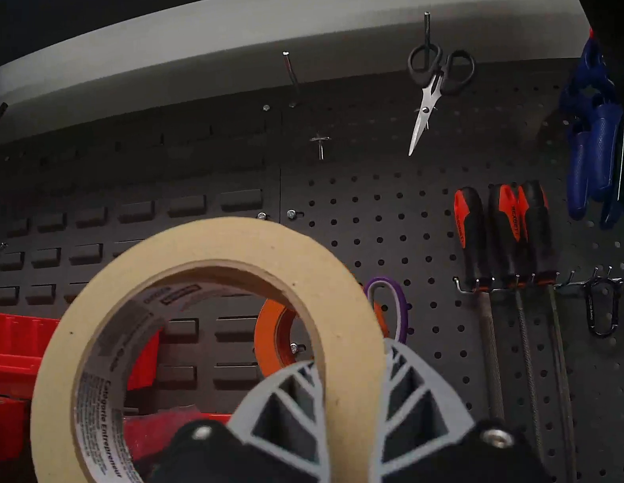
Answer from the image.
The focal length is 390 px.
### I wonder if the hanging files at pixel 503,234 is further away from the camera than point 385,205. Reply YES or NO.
NO

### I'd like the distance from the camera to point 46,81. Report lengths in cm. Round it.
I'd say 80 cm.

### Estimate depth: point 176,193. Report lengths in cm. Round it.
Roughly 49 cm from the viewpoint.

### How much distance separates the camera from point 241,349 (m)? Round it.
Point 241,349 sits about 0.42 m away.

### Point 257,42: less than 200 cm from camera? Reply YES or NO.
YES

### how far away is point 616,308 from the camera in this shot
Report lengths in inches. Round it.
Approximately 13 in.

